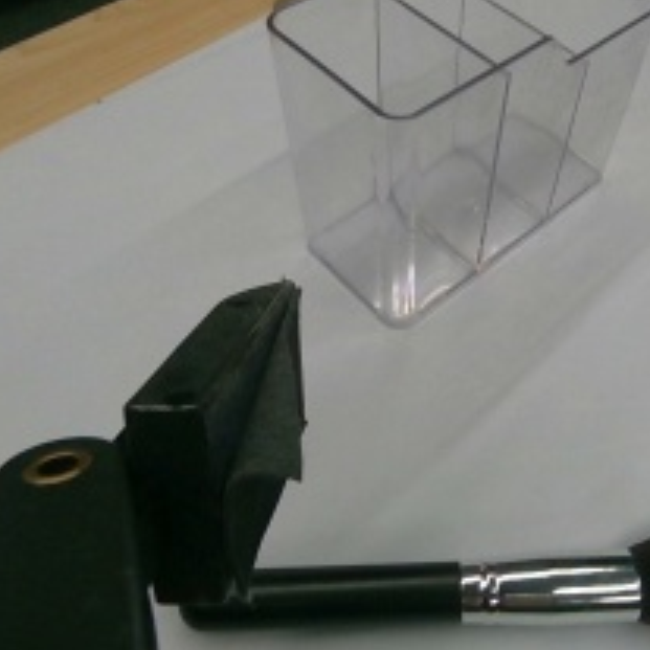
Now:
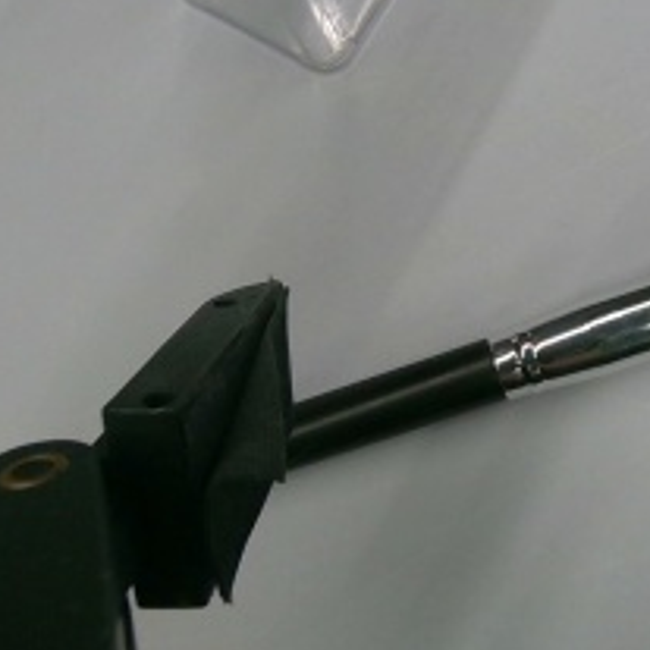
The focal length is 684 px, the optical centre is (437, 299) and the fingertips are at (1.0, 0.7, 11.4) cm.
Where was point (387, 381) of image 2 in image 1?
[368, 571]
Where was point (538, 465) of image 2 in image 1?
out of view
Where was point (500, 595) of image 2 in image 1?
out of view
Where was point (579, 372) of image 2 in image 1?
[530, 613]
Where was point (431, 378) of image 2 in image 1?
[405, 578]
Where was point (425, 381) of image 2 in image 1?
[399, 579]
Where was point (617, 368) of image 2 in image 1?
[563, 621]
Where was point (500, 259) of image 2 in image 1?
[487, 503]
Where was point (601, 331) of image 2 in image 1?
[557, 581]
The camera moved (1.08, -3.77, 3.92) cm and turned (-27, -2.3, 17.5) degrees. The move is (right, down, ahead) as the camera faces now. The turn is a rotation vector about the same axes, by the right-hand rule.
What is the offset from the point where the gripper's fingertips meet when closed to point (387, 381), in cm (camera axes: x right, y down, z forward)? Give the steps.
Same point in image 1: (368, 571)
Lens distortion: small
Without the rotation = (368, 571) rotated by (27, 2.3, -17.5) degrees = (431, 243)
Shift in y = 243 − 381 = -138 px
Pixels from centre = 243 − 299 = -56 px
Depth = (focal length × move down − pixels from centre × move ahead) ÷ shift = (684 × (-3.77) − (-56) × 3.92) ÷ (-138) = (-2578.68 − (-219.52)) ÷ (-138) = -2359.16 ÷ (-138) = 17.1 cm
Right of the camera = (x − centre x) × depth ÷ focal length = (387 − 437) × 17.1 ÷ 684 = -1.3 cm
Down from the camera = (y − centre y) × depth ÷ focal length = (381 − 299) × 17.1 ÷ 684 = 2.1 cm
From the fingertips = (right, down, depth) − fingertips = (-1.3, 2.1, 17.1) − (1.0, 0.7, 11.4) = (-2.3, 1.4, 5.7) cm
Is that point where the fingertips would close? no
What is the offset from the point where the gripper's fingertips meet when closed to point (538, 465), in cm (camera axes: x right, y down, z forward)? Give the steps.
Same point in image 1: out of view, so can't triangulate
Estimated depth ≈ 17.9 cm
Right of the camera = (x − centre x) × depth ÷ focal length = (538 − 437) × 17.9 ÷ 684 = 2.6 cm
Down from the camera = (y − centre y) × depth ÷ focal length = (465 − 299) × 17.9 ÷ 684 = 4.3 cm
From the fingertips = (right, down, depth) − fingertips = (2.6, 4.3, 17.9) − (1.0, 0.7, 11.4) = (1.6, 3.6, 6.5) cm
Is that point where the fingertips would close? no
